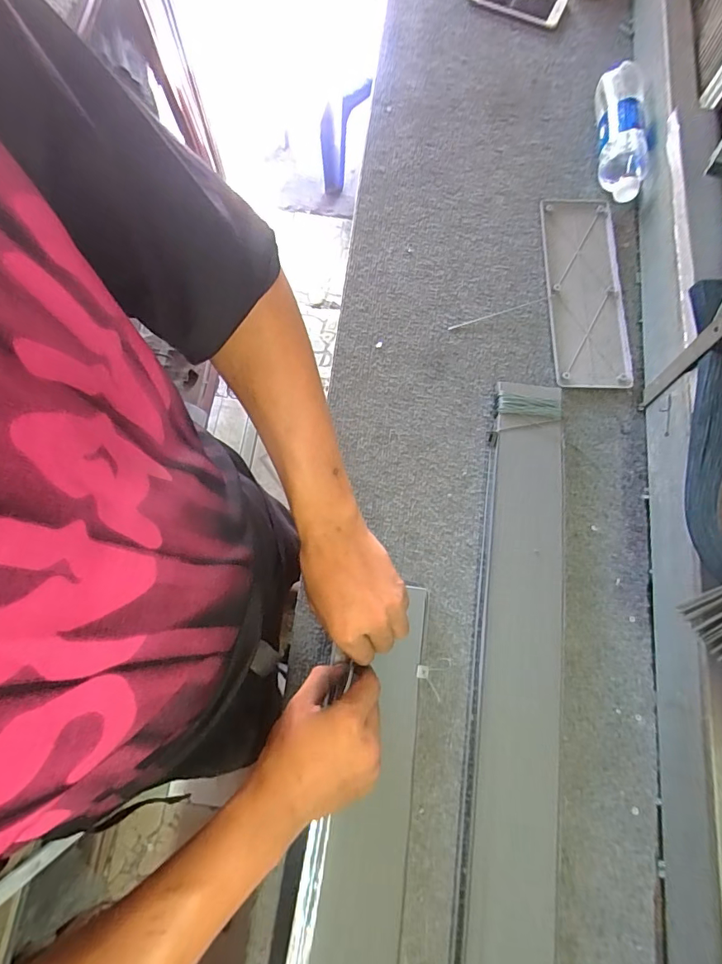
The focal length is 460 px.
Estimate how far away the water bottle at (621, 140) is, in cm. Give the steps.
Edge pixels: (620, 63), (626, 204)
Physical span: about 19.8 cm
Span in the image = sqrt((626 - 620)^2 + (204 - 63)^2) = 141 px
Depth = focal length * physical span / span in the image = 460 * 19.8 / 141 = 64.6 cm
